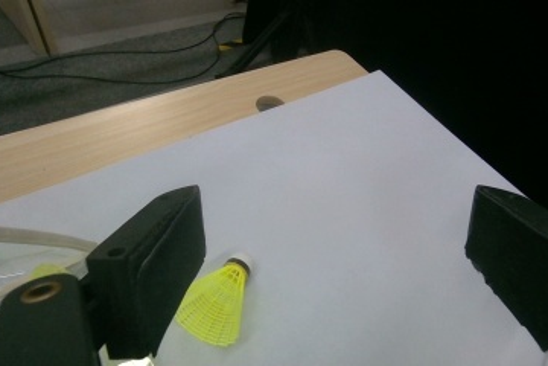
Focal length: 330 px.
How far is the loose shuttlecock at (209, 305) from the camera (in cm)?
27.7
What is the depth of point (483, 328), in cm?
37.4
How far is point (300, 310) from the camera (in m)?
0.325
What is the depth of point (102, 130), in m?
0.404
